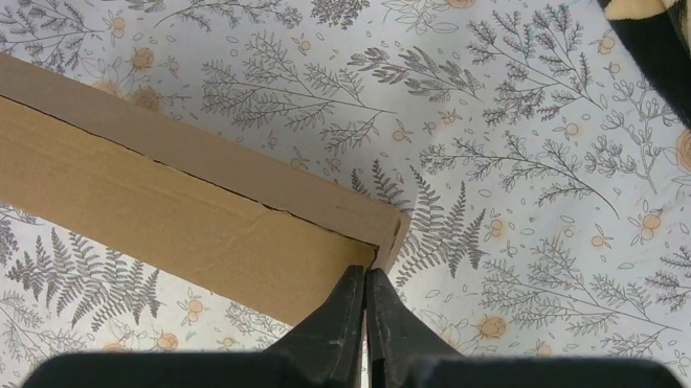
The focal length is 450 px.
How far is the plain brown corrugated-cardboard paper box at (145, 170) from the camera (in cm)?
20.7
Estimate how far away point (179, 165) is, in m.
0.195
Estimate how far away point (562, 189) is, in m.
0.354
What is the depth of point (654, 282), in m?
0.350
